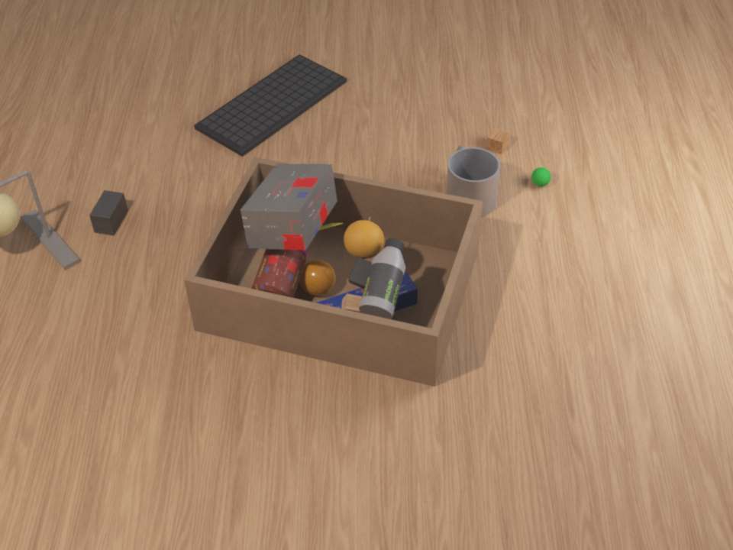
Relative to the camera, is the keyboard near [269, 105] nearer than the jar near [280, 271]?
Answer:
no
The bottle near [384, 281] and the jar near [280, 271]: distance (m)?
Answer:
0.18
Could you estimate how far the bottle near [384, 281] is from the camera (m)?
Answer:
1.61
